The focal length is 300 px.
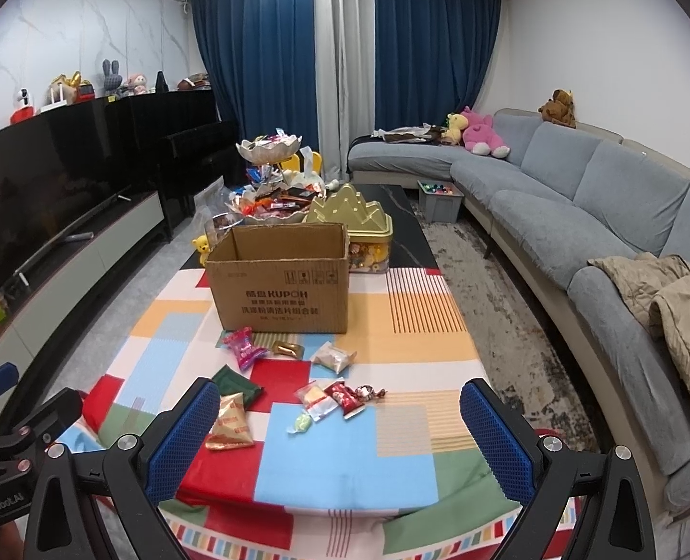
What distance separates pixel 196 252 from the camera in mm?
803

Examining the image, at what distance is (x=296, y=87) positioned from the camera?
7.653 ft

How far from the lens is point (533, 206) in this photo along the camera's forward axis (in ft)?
3.508

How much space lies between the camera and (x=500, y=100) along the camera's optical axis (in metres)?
2.350

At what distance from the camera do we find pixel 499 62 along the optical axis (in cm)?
210.3

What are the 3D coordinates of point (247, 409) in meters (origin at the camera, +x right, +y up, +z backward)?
(-0.144, -0.191, -0.392)

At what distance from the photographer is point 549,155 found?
5.013 feet

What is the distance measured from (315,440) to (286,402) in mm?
78

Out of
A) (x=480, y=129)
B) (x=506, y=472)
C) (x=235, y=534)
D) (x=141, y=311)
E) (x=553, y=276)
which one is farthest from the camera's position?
(x=480, y=129)

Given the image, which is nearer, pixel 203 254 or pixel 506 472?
pixel 506 472

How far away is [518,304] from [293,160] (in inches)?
53.34

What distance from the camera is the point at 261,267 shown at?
0.439 m

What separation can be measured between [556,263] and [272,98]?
2.690m

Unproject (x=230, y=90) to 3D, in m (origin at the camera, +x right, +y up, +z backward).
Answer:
(-1.112, 1.880, -2.323)

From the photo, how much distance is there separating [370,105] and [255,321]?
2684 millimetres

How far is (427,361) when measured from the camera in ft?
1.540

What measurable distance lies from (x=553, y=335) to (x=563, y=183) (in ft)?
3.387

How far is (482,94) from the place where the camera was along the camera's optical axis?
7.767ft

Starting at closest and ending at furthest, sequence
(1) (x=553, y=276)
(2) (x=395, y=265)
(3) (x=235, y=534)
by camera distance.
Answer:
(3) (x=235, y=534) → (2) (x=395, y=265) → (1) (x=553, y=276)

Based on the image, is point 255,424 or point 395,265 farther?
point 395,265

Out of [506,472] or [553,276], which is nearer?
[506,472]

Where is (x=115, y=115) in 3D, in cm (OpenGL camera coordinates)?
(-152.1, 112.7, -130.0)
